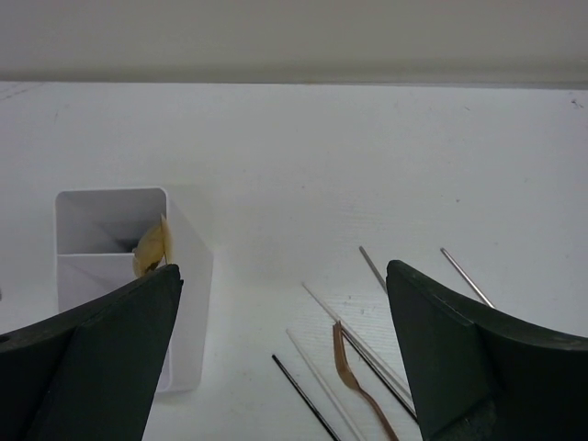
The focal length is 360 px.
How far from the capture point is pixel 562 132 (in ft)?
1.408

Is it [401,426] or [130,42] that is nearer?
[401,426]

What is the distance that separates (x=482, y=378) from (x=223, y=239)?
13.92 inches

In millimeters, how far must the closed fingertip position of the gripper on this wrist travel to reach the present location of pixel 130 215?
214

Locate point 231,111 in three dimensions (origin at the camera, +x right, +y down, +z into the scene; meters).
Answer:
(-0.086, -0.148, 0.482)

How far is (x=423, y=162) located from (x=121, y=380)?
1.315 feet

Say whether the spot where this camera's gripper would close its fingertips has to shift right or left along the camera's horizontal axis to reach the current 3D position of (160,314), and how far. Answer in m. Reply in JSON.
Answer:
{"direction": "left", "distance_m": 0.042}

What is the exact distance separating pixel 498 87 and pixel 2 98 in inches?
27.45

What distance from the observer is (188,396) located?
33.9 cm

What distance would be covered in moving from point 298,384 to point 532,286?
25.0 cm

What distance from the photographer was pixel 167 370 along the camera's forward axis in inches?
11.14

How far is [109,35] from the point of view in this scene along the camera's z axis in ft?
1.527

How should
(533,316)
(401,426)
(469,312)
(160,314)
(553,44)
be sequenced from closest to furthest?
(469,312) → (160,314) → (401,426) → (533,316) → (553,44)

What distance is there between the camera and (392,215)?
1.317 ft

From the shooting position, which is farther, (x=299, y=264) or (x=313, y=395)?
(x=299, y=264)

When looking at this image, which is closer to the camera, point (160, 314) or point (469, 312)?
point (469, 312)

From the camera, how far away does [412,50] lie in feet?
1.502

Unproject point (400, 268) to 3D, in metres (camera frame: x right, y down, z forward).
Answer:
(0.038, 0.016, 0.131)

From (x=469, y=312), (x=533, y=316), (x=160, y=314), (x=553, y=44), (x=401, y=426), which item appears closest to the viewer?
(x=469, y=312)

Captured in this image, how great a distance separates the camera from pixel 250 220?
41.3 cm

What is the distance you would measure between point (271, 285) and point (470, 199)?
0.785ft

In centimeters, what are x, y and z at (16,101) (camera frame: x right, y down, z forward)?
(-40.8, -17.8, 52.4)

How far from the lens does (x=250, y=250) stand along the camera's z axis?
1.303 ft

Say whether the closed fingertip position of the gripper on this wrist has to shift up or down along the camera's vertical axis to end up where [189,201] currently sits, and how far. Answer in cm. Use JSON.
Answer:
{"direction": "up", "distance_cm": 4.5}

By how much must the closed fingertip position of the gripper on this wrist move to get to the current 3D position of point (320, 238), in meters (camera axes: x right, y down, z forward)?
(0.032, -0.003, 0.247)

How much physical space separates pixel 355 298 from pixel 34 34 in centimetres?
52.9

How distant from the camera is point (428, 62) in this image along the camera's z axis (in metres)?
0.475
